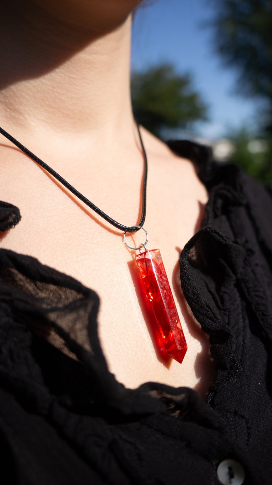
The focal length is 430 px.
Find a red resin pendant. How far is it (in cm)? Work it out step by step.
Location: (161, 304)
Edge pixels: (146, 250), (178, 361)
Size in pixels = sqrt((178 - 146)**2 + (361 - 250)**2) = 116 px
Physical size ~ 4.3 cm
Depth = focal length * physical size / size in pixels = 430 * 4.3 / 116 = 15.9 cm
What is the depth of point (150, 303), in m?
0.159
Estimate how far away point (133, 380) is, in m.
0.145
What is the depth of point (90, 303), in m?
0.132
